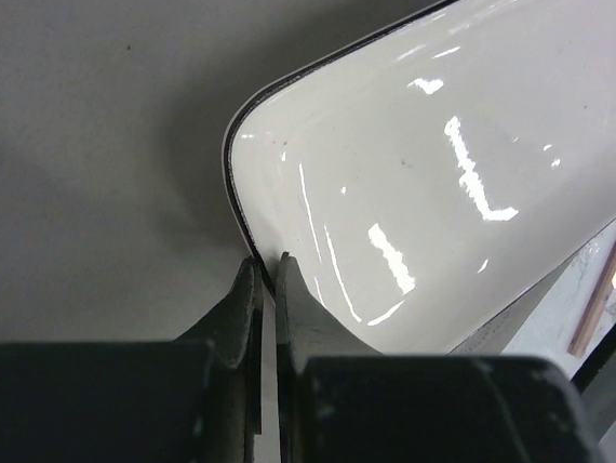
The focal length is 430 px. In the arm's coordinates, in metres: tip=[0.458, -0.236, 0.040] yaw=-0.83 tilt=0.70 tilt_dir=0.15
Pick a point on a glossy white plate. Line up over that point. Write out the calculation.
Glossy white plate: at (429, 167)
Going straight down, the gripper lands at: (247, 245)
Gap right in the image ≈ 0.087 m
Gap up in the image ≈ 0.024 m
Image right, in the arm's axes = (cos(yaw), sin(yaw)) = (cos(-0.83), sin(-0.83)) = (0.675, -0.738)
Image up, in the arm's axes = (-sin(yaw), cos(yaw)) = (0.738, 0.675)
Move = gap right · image right + gap up · image up = 0.087 · (0.675, -0.738) + 0.024 · (0.738, 0.675) = (0.076, -0.048) m
Target = tip + move = (0.458, -0.236) + (0.076, -0.048) = (0.534, -0.284) m
Length of the move = √(0.076² + (-0.048)²) = 0.090 m
Lined up before the move (within 0.02 m)? 0.090 ≥ 0.02, so no
